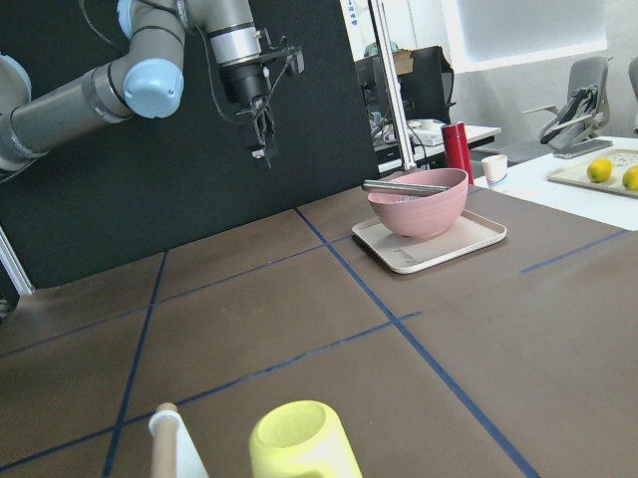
[INFO] point (126, 254) distance from viewpoint (millimetres): 1318
[INFO] depth excess of point (109, 167) over point (183, 383) (millimetres): 585
[INFO] deeper object, point (108, 362) vs point (338, 229): point (338, 229)
